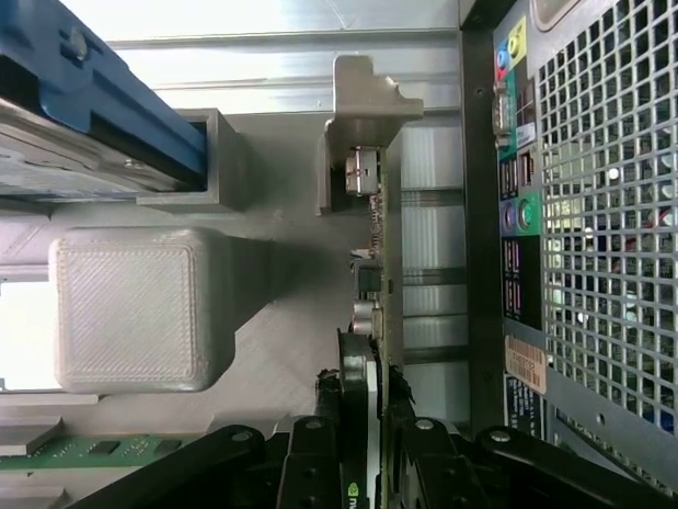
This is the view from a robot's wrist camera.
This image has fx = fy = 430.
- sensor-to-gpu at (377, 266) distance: 14.8 centimetres
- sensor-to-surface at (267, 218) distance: 21.3 centimetres
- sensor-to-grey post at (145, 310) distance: 7.3 centimetres
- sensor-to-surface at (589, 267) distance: 13.8 centimetres
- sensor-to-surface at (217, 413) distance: 21.2 centimetres
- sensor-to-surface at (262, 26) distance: 21.7 centimetres
